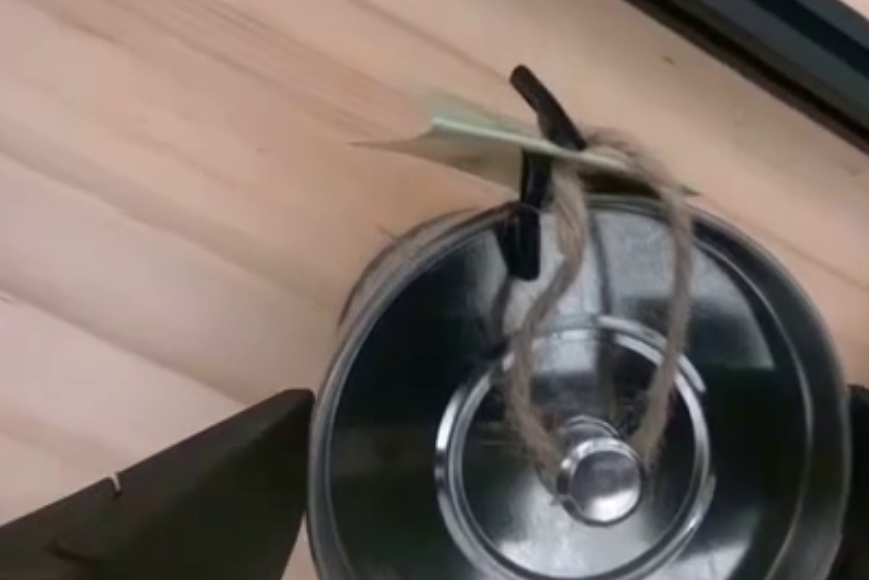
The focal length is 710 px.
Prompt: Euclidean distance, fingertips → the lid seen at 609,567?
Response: 2.2 centimeters

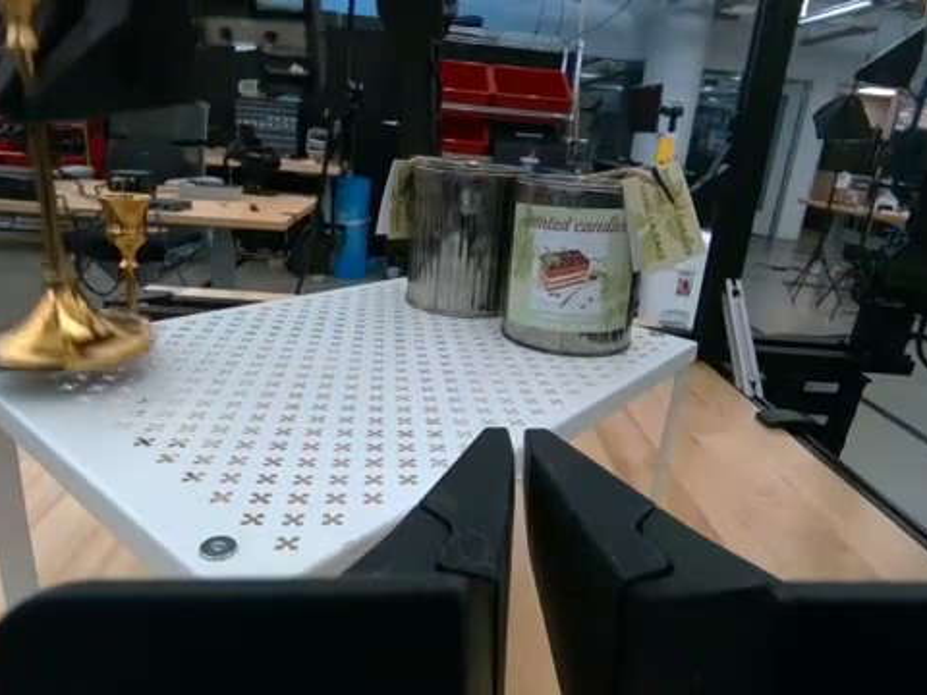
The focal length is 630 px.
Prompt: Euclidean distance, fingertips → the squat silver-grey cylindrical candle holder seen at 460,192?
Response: 28.3 centimeters

